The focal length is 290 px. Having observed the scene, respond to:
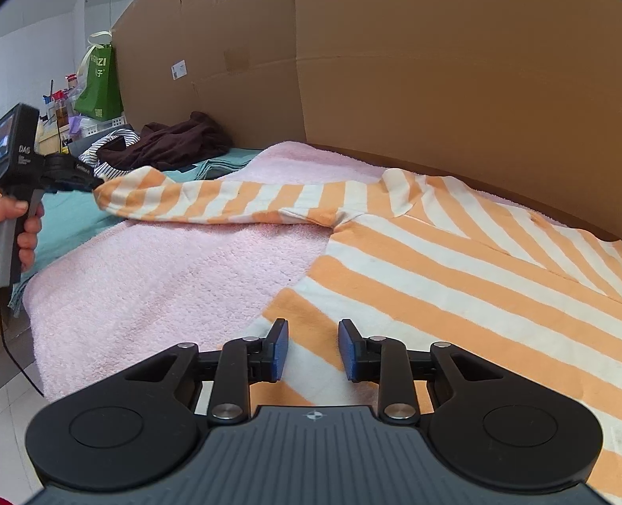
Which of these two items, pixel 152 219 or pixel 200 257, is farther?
pixel 152 219

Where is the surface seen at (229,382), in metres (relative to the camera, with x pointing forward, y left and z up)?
(0.069, 0.021, -0.033)

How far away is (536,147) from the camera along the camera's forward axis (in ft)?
0.808

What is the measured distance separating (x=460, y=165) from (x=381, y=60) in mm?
168

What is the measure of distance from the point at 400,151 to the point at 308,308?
0.937 feet

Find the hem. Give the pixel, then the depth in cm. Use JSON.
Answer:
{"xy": [300, 312], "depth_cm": 18.3}

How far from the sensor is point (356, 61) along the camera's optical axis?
33.1 cm

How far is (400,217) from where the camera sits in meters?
0.274

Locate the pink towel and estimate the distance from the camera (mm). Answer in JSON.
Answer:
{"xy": [154, 281], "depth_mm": 220}

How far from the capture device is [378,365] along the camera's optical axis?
92mm

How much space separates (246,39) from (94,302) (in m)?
0.505

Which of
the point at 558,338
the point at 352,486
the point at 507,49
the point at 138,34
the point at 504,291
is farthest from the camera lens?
the point at 138,34

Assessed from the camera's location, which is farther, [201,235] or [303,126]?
[303,126]

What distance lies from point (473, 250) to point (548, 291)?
0.249ft

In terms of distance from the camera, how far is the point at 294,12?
0.354 metres

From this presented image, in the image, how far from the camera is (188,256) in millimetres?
247

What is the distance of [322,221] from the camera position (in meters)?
0.263

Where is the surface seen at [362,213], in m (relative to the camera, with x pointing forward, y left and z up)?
(0.261, -0.046, 0.035)

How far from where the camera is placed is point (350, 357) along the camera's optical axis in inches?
4.02
